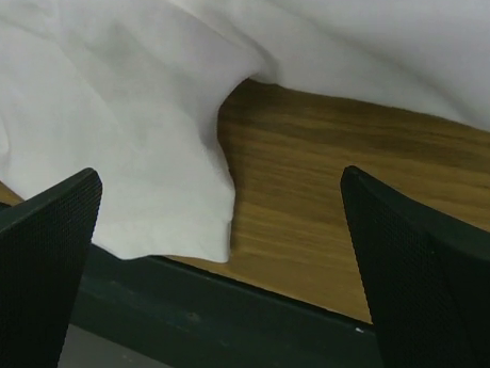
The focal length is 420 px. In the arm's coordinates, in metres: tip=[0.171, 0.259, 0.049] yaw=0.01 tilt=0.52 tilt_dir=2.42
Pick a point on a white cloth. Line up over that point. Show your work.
White cloth: pixel (84, 8)
Going straight down, the gripper lands at: (255, 125)
Gap right in the image ~ -0.078 m
Gap up in the image ~ 0.044 m
Image right, in the arm's axes = (cos(yaw), sin(yaw)) = (cos(0.01), sin(0.01)) = (1.000, 0.010)
Image up, in the arm's axes = (-sin(yaw), cos(yaw)) = (-0.010, 1.000)
Move = gap right * image right + gap up * image up = -0.078 * (1.000, 0.010) + 0.044 * (-0.010, 1.000) = (-0.078, 0.043) m
Goal = tip + move = (0.171, 0.259) + (-0.078, 0.043) = (0.093, 0.302) m
Distance to move = sqrt((-0.078)**2 + 0.043**2) = 0.089 m
Lined up already (within 0.02 m)? 0.089 >= 0.02, so no
